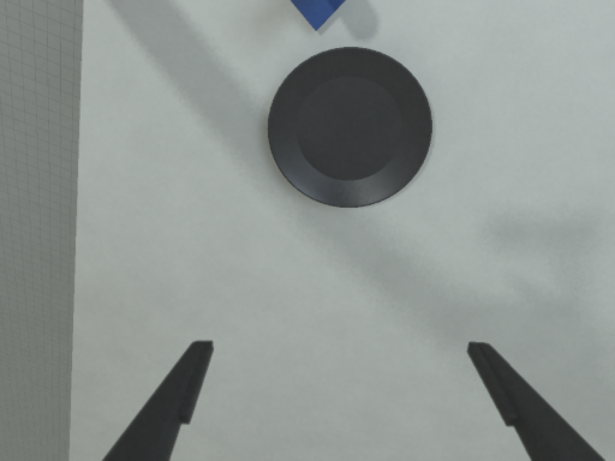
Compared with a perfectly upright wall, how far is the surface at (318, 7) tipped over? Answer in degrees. 90 deg
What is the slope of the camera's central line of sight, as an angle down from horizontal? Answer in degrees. 57 deg
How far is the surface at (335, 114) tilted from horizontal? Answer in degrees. 0 deg
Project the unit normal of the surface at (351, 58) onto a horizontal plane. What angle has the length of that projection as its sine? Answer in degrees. 27 deg
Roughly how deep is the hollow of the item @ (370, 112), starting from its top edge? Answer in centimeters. 1 centimetre
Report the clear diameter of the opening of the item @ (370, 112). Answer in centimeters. 13 centimetres
